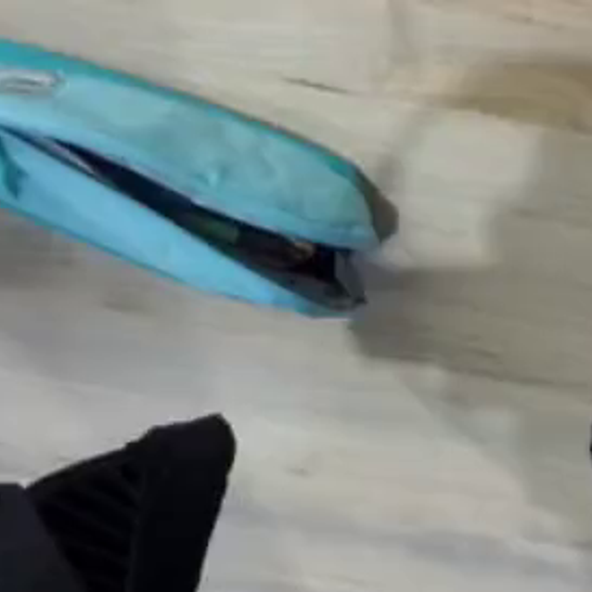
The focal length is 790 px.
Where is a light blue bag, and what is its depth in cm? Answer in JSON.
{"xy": [131, 163], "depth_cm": 32.8}
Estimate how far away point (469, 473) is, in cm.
45.5
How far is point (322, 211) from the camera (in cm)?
35.0
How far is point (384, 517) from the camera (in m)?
0.47
